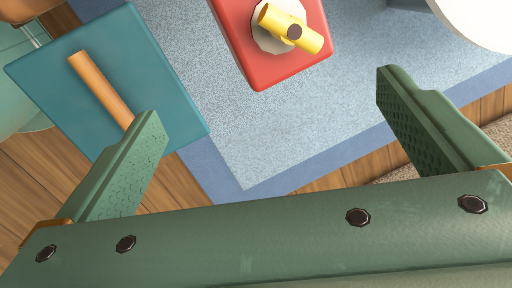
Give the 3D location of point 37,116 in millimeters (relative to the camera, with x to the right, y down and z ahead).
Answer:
(-664, -84, 897)

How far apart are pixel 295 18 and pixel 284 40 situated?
0.023 m

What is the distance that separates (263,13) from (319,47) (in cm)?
6.8

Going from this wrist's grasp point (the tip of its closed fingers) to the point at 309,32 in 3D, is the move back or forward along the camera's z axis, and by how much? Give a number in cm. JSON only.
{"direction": "forward", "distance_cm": 15.1}

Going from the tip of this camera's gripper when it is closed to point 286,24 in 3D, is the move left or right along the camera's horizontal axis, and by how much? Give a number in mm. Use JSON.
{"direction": "right", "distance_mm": 26}

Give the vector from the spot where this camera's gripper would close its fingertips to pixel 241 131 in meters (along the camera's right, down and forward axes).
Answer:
(-0.070, -0.038, 1.193)

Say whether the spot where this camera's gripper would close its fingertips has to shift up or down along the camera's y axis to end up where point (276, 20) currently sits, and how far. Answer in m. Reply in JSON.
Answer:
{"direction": "up", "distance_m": 0.101}

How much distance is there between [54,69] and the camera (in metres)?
0.410

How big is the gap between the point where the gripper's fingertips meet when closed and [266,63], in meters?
0.229

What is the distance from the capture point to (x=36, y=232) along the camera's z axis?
7.6cm

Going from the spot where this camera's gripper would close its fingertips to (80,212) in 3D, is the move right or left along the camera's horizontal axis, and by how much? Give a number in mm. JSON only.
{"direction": "left", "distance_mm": 62}

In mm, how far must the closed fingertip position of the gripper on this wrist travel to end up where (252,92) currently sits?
1132

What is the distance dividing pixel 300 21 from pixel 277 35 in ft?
0.087

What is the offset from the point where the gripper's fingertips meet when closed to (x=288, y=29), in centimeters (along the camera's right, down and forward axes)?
(2.9, -9.4, 14.1)

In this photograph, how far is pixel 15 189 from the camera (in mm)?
1265

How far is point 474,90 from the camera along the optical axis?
5.045 feet

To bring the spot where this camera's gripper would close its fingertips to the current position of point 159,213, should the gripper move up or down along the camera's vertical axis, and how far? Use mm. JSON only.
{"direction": "down", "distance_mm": 36}

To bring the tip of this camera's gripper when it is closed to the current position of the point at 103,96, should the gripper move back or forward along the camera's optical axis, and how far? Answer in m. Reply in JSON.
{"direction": "forward", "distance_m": 0.266}

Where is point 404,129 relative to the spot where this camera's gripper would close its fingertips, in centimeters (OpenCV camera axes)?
(5.2, 1.4, -4.0)

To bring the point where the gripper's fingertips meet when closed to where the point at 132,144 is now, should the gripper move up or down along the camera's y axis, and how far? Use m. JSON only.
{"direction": "down", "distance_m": 0.020}
